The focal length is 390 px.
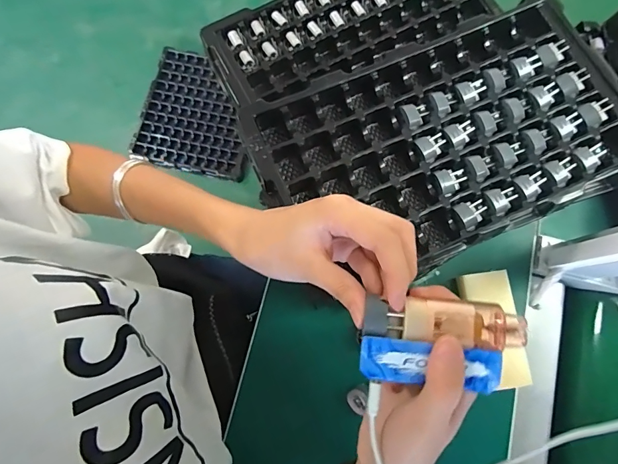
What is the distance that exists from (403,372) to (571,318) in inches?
18.12

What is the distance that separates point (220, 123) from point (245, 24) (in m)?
0.24

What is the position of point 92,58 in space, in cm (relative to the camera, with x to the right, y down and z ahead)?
(-80.8, -65.2, 148.0)

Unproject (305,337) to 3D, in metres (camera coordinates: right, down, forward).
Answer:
(-0.004, 0.119, 0.448)

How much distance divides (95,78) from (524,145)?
1580 mm

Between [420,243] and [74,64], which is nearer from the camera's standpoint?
[420,243]

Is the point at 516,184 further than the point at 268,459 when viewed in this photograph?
No

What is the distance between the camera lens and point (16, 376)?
0.673ft

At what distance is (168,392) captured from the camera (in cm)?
30.5

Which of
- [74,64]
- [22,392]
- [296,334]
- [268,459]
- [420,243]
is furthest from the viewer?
[74,64]

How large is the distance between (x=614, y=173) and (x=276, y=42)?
41.4 centimetres

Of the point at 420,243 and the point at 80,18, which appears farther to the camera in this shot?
the point at 80,18

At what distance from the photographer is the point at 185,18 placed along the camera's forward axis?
1.43 m

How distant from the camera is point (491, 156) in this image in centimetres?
36.7

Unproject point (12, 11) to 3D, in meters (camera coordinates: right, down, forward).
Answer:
(-1.114, -0.832, 1.500)

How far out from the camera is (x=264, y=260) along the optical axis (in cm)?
24.8

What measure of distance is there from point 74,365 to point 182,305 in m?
0.18

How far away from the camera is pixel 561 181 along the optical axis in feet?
1.16

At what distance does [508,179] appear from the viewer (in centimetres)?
35.1

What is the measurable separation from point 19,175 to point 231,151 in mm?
441

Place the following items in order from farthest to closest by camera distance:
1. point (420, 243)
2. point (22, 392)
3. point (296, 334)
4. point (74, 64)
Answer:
point (74, 64) > point (296, 334) > point (420, 243) > point (22, 392)

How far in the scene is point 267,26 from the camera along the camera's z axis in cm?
50.9

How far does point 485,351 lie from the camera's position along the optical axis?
0.21 m
